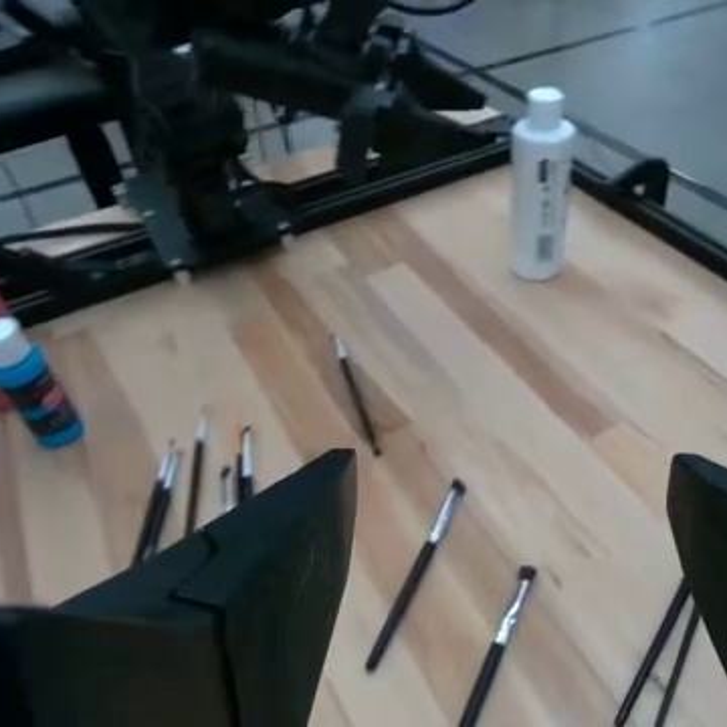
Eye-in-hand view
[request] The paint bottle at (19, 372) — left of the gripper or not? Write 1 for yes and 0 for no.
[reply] 1
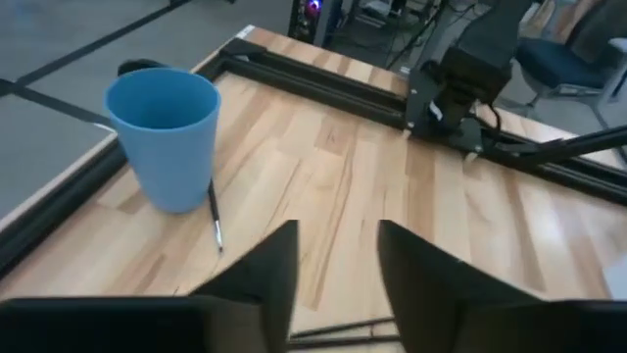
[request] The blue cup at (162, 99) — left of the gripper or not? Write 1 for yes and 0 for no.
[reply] 1
